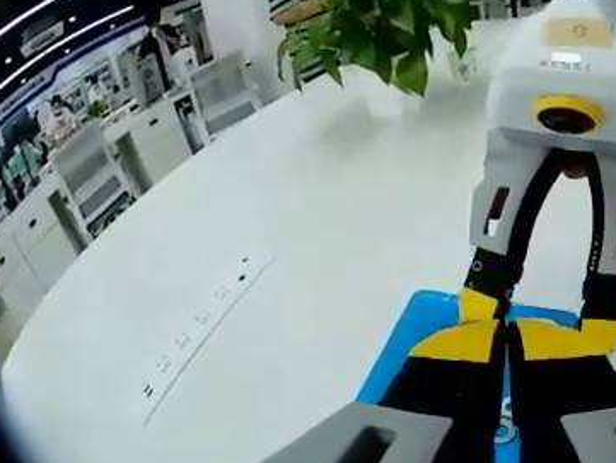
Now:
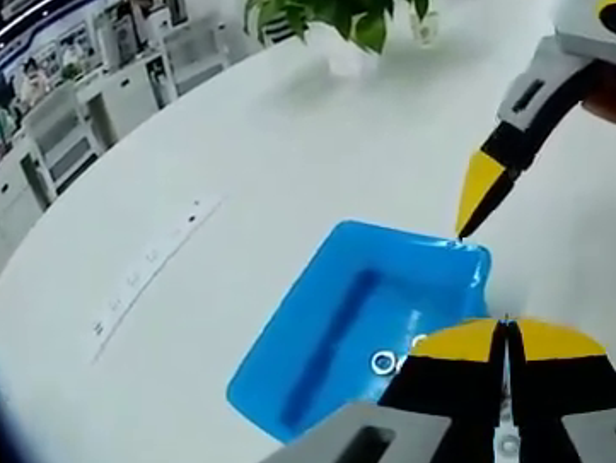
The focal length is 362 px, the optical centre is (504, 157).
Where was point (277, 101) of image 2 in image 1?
[317, 147]
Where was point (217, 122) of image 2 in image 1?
[256, 169]
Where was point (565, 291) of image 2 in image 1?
out of view
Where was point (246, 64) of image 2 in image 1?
[278, 105]
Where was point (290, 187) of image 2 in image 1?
[345, 242]
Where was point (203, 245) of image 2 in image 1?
[257, 305]
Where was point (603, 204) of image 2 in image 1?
out of view
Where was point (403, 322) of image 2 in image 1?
hidden
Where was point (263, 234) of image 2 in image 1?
[322, 295]
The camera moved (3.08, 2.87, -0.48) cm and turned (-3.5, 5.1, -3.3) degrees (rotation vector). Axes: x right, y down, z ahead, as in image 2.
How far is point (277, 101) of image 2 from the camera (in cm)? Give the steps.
Match in image 1: (317, 147)
Lens distortion: too large to triangulate
Depth ~ 59.5 cm
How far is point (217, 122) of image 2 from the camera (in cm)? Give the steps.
Match in image 1: (256, 169)
Lens distortion: too large to triangulate
Depth ~ 53.4 cm
